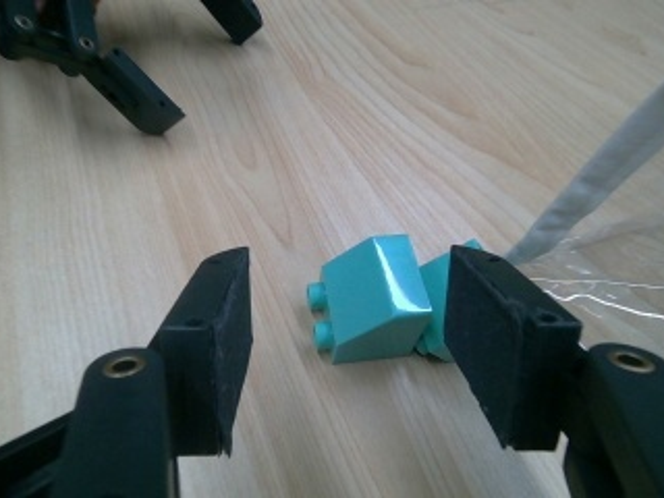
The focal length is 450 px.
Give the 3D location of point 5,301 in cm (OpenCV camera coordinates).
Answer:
(-11.8, 1.9, 15.7)

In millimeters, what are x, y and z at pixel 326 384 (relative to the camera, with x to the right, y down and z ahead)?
(-2, 46, 154)

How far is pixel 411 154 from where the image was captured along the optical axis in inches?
9.03

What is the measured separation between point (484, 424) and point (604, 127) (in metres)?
0.197

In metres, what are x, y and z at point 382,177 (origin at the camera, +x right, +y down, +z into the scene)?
(0.024, -0.034, 0.218)

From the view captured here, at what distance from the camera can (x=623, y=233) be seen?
213mm

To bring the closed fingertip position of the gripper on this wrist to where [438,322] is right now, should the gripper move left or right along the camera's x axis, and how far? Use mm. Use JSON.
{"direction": "right", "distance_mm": 32}

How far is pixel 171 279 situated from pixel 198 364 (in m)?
0.110

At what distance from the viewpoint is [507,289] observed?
3.19 inches

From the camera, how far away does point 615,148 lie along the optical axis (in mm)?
127

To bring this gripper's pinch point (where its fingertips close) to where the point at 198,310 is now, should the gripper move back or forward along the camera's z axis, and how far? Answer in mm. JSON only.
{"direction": "back", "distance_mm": 39}

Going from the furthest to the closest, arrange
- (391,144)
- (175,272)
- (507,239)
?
(391,144) > (507,239) > (175,272)

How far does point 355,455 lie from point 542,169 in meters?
0.172

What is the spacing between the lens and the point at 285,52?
0.898ft

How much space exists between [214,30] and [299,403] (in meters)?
0.240

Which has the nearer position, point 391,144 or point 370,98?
point 391,144

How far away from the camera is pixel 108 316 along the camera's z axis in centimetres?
15.9

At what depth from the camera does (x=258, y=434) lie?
0.465 feet

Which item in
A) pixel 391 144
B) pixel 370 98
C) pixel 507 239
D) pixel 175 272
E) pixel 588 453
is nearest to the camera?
pixel 588 453

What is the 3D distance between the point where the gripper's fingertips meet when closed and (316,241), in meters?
0.079

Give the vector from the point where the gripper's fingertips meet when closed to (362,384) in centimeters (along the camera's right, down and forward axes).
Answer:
(0.6, 4.0, 4.3)

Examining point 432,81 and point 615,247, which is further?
point 432,81

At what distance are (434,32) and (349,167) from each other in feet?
0.499

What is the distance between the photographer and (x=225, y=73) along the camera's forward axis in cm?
25.5

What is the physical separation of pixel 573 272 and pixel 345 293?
0.350ft

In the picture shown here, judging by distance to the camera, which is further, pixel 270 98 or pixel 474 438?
pixel 270 98

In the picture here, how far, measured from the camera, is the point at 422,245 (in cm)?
19.5
